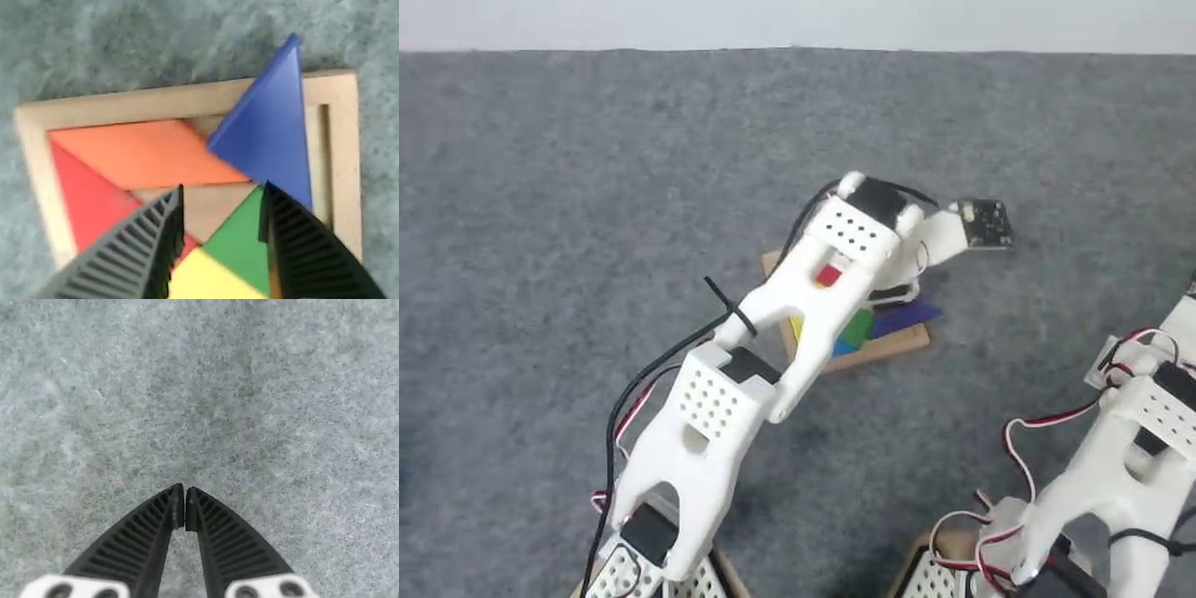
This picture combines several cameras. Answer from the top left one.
Which is closer to the camera if you compare the spot at x=41, y=64 and the spot at x=310, y=247?

The spot at x=310, y=247 is closest.

Camera-to-square wooden tray at x=169, y=96 range? Use centimetres. Round it.

14 centimetres or so.

camera to the blue triangle at x=266, y=118 distance pls
Use centimetres. Round it.

13 centimetres from the camera.

In terms of depth, which comes first from the camera: the spot at x=142, y=241 or the spot at x=278, y=98?

The closer one is the spot at x=142, y=241.

How far from the camera would you say the spot at x=308, y=62 is? Use centimetres. Round it.

About 14 centimetres from the camera.

What is the distance between the camera and the spot at x=248, y=131? Use centimetres. Round it.

Depth: 13 centimetres.

how far is it the square wooden tray at x=169, y=96 to the blue triangle at x=266, y=118
Use centimetres. Round it.

Roughly 4 centimetres in a straight line.

